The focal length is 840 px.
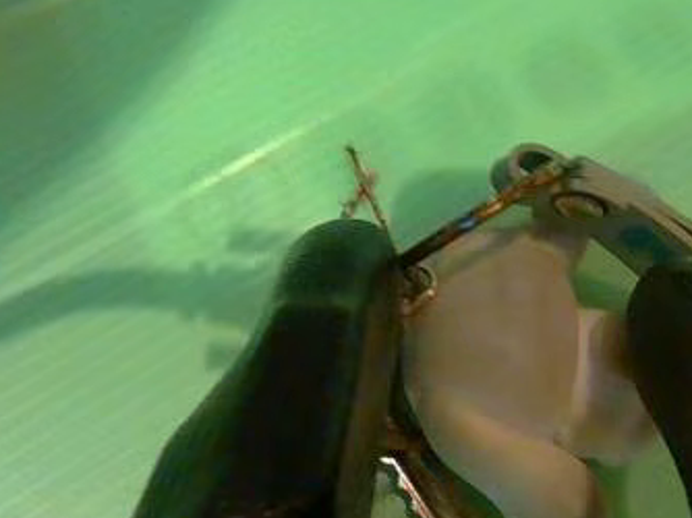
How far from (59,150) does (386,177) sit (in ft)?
0.162

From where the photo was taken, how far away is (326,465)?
0.063 m

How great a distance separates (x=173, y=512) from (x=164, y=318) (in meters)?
0.060

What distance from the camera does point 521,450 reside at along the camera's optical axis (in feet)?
0.321

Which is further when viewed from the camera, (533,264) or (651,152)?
(651,152)

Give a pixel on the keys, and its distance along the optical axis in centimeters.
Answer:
(506, 378), 10.0 centimeters

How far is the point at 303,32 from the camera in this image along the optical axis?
14.3 centimetres

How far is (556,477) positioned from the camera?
0.316ft

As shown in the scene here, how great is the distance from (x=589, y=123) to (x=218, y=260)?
6.5 cm

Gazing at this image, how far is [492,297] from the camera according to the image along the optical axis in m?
0.103

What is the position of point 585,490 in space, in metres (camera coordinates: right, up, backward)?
(0.028, -0.027, -0.097)

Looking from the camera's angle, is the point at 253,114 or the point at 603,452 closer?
the point at 603,452

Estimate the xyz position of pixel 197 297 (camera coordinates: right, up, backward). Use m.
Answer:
(-0.021, -0.005, -0.123)

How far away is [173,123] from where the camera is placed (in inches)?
5.34

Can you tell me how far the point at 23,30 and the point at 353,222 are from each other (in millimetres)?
75

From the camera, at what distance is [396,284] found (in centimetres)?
9.8

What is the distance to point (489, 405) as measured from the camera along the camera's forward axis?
10.0 centimetres

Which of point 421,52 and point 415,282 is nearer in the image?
point 415,282
